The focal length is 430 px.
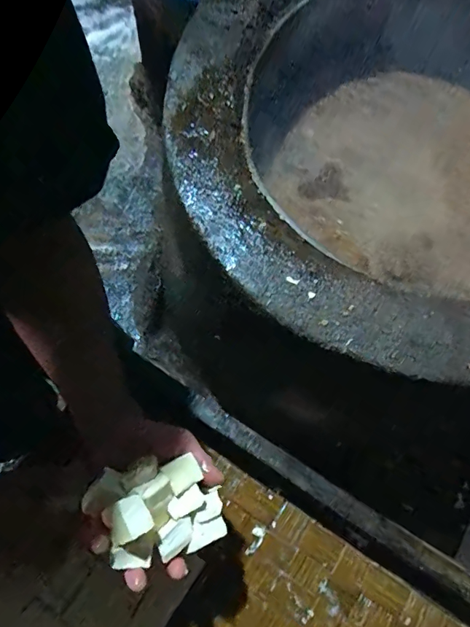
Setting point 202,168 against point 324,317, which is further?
point 202,168

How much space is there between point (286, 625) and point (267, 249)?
1.640 ft

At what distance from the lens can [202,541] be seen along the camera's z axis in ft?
1.259

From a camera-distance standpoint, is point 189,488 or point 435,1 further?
point 435,1

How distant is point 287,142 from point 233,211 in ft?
1.490

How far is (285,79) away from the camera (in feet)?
3.599

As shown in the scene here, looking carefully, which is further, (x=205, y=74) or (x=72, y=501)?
(x=205, y=74)

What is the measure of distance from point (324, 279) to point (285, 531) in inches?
14.18

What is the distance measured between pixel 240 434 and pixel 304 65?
38.05 inches

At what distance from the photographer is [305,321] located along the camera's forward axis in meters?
0.644

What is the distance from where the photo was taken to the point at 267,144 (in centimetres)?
107.3

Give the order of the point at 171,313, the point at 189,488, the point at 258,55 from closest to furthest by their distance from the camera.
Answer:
1. the point at 189,488
2. the point at 258,55
3. the point at 171,313

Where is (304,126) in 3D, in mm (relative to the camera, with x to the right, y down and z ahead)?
(168, -450, 1087)

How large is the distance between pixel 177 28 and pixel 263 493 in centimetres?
101.8

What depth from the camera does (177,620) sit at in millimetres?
467

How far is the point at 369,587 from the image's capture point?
47.6 centimetres

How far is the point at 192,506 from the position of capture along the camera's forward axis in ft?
1.292

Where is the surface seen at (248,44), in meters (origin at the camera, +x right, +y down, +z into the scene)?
(0.024, -0.488, 0.829)

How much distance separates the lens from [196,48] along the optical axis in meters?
0.818

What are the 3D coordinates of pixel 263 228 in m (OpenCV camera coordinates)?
(0.045, -0.131, 0.693)

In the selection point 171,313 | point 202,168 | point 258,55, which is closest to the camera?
point 202,168

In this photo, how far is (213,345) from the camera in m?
1.282

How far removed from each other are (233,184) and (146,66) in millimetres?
702
